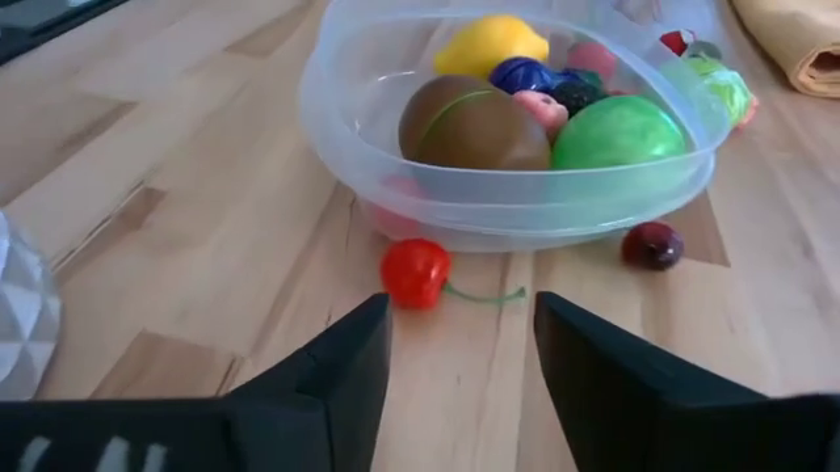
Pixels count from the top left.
Q: Across the image, toward the bright green ball, which way does the yellow lemon need to go? Left or right?
A: Right.
Q: how far and which way, in camera directions (left/right, up/down, forward/back), is the red cherry seen at (416,273) from the bright green ball seen at (620,134)?
A: Left 0.078 m, then down 0.053 m, then back 0.012 m.
Q: The dark red berry is fixed in place; which horizontal direction should the red cherry be shifted to reach it?
A: Right.
Q: If the gripper picked up the yellow lemon, would it bring it closer to the camera or farther from the camera to place it at the red cherry?
A: Closer.
Q: Moving the bright green ball toward the dark red berry: up or down, as seen in the picture?
A: Down.
Q: is a 0.04 m opening between the fingers wide enough for the red cherry? (Y/N)
A: Y.
Q: Compared to the bright green ball, is the yellow lemon down or up on screen?
A: Up.
